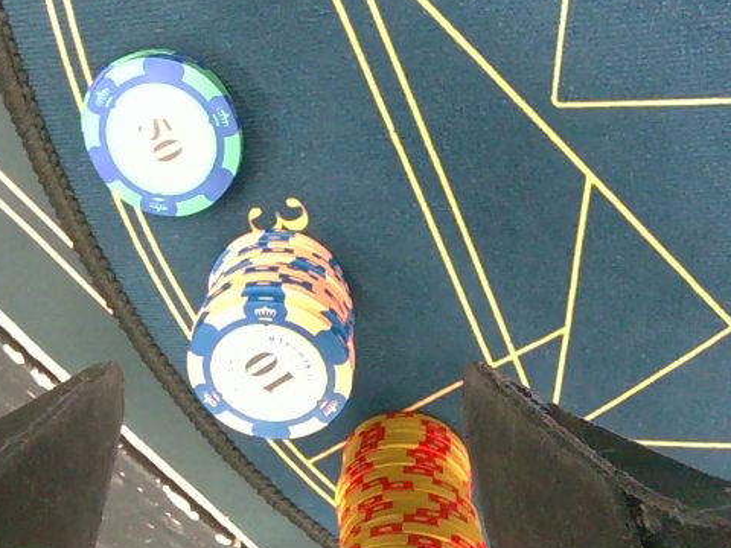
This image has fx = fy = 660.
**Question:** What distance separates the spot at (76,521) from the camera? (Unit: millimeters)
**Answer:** 110

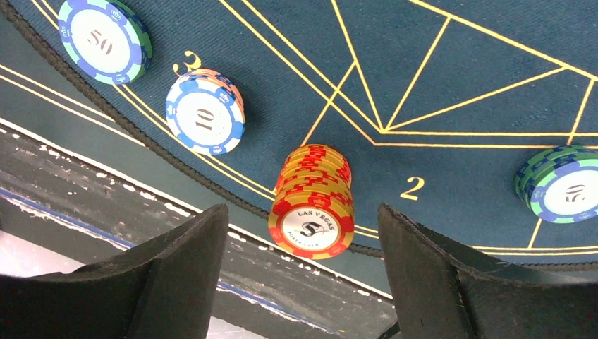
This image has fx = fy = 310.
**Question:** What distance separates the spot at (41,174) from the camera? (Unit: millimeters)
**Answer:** 221

